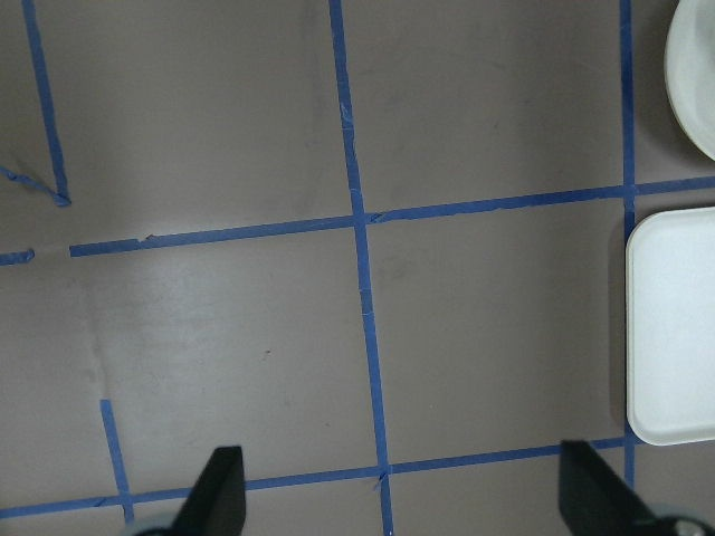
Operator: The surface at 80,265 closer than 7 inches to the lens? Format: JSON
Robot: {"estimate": false}
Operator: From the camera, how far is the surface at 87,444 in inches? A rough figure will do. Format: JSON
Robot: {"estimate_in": 19}
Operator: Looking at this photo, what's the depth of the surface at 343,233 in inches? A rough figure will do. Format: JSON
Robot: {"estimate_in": 18}
